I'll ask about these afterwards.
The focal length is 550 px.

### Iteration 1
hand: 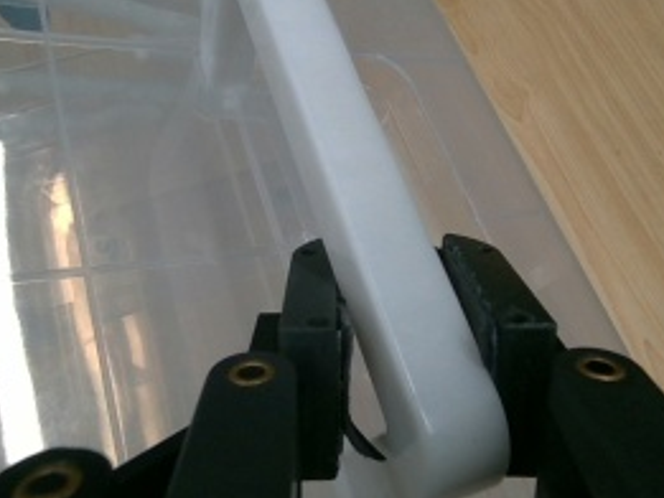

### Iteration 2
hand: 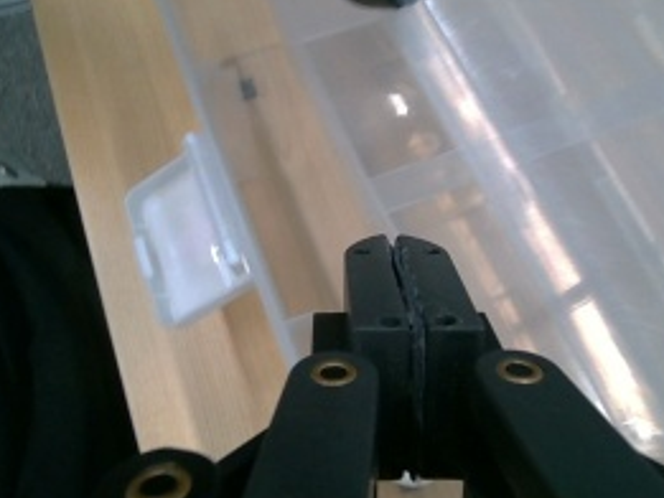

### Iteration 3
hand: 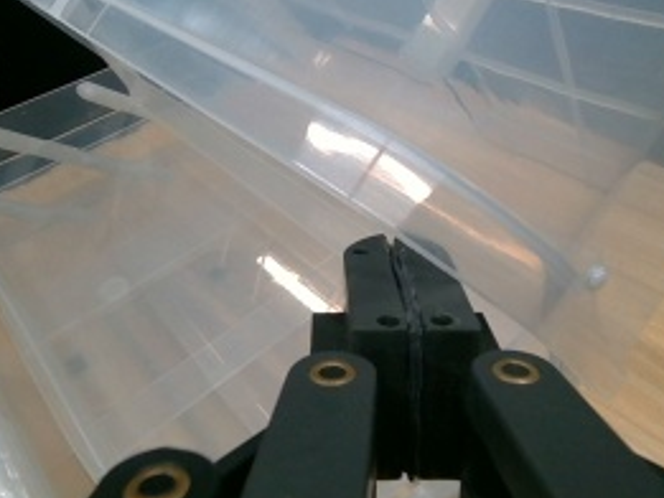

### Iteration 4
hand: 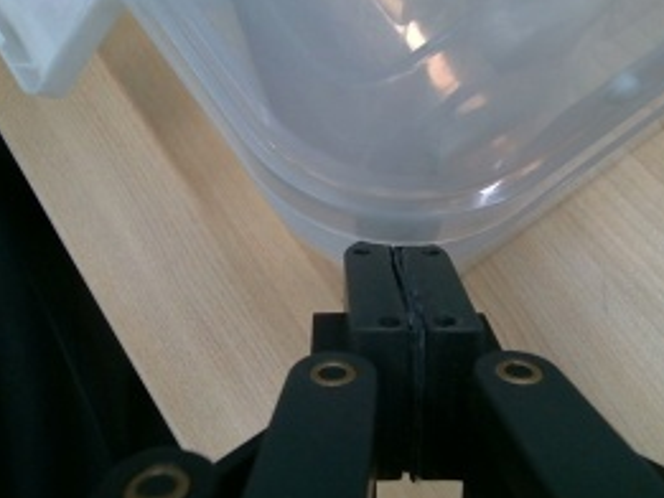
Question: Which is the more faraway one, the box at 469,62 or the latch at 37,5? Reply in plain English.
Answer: Of the box at 469,62 and the latch at 37,5, the more distant from the viewpoint is the box.

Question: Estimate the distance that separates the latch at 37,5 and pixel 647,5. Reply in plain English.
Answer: The segment joining the latch at 37,5 and pixel 647,5 has a length of 0.245m.

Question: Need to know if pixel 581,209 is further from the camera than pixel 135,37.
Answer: No.

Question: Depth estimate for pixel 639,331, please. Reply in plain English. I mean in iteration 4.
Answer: From where the picture was taken, pixel 639,331 is about 0.202m away.

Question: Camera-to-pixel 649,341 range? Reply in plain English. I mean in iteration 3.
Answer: Measured from the camera, pixel 649,341 is 0.359m away.

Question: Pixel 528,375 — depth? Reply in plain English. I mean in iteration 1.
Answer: The distance from the camera to pixel 528,375 is 0.078m.

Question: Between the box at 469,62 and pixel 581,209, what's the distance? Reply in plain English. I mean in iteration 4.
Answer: Taking depth into account, the box at 469,62 and pixel 581,209 are 0.080m apart.

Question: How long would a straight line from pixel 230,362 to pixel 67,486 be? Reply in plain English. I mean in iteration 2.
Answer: Straight-line distance, pixel 230,362 to pixel 67,486: 0.097m.

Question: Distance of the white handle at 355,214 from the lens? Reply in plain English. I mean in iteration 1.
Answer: The white handle at 355,214 sits 0.093m from the camera.

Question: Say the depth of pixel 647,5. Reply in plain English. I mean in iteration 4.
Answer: The camera sees pixel 647,5 at a depth of 0.237m.

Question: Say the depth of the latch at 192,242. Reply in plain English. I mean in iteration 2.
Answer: Relative to the camera, the latch at 192,242 sits at a depth of 0.238m.

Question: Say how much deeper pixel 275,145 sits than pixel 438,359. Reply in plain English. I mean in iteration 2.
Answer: From the camera, pixel 275,145 is more distant than pixel 438,359 by 0.260m.

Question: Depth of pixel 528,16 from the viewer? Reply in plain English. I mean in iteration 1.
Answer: Pixel 528,16 lies at roughly 0.432m from the camera.

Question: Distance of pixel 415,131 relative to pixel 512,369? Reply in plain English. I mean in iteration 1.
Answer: Measured in 3D, the distance from pixel 512,369 to pixel 415,131 is 0.329m.

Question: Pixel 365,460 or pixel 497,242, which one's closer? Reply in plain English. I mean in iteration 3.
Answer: Comparing pixel 497,242 and pixel 365,460, the smaller distance from the camera belongs to pixel 365,460.

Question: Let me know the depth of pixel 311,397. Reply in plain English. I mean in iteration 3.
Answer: Seen from the camera, pixel 311,397 lies at a depth of 0.066m.

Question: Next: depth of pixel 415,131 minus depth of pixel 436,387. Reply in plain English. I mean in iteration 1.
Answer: Taking pixel 436,387 as the reference, pixel 415,131 is farther away by 0.309m.

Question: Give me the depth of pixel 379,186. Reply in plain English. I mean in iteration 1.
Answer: Pixel 379,186 has a depth from the camera of 0.096m.

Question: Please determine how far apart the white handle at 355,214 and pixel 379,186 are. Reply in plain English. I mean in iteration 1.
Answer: The straight-line distance between the white handle at 355,214 and pixel 379,186 is 0.008m.

